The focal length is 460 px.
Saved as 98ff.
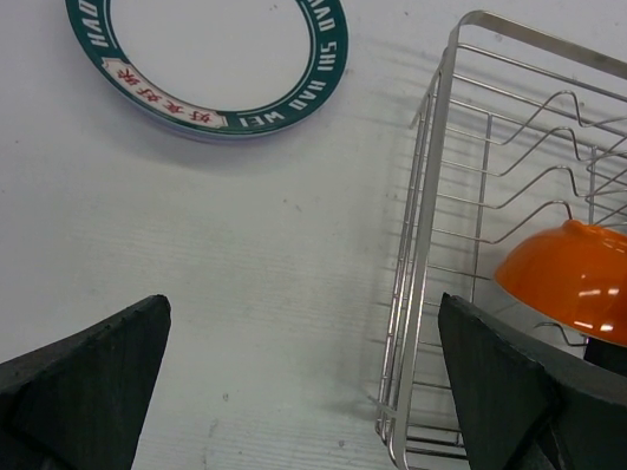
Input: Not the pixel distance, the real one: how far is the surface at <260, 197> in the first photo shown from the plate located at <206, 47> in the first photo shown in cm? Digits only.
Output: 11.9
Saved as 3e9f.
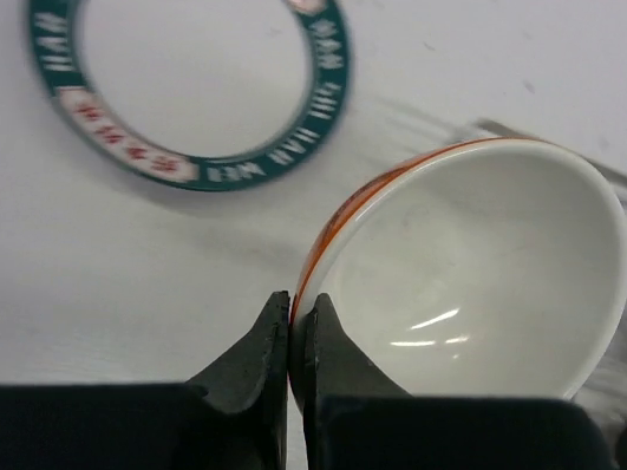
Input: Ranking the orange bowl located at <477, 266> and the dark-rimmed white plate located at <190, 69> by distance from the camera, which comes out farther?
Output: dark-rimmed white plate
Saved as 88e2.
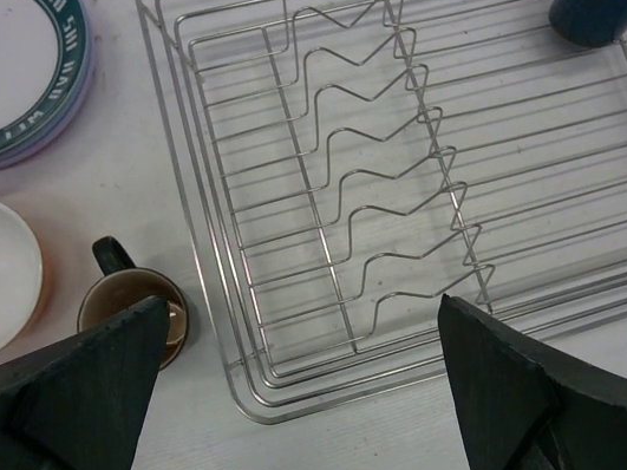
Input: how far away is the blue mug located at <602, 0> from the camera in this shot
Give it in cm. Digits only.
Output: 34.5
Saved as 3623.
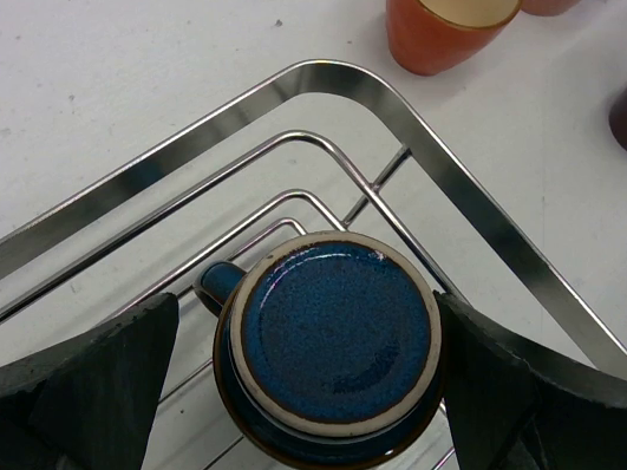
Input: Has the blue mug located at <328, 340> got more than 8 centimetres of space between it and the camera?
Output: Yes.
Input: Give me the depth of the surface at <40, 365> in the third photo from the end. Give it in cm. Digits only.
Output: 30.0
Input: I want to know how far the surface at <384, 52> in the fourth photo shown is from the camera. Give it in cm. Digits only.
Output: 26.3
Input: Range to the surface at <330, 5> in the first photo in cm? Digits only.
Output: 37.4
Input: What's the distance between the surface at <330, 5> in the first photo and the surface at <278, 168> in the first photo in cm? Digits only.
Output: 13.8
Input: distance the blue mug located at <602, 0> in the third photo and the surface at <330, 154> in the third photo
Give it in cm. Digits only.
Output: 23.7
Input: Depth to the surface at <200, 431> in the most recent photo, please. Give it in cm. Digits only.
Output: 19.0
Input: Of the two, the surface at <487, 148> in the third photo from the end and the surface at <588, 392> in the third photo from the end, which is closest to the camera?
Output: surface at <487, 148> in the third photo from the end
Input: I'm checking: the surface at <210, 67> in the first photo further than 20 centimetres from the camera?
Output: Yes.
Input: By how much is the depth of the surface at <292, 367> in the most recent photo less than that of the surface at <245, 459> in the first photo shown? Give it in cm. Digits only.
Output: 21.5
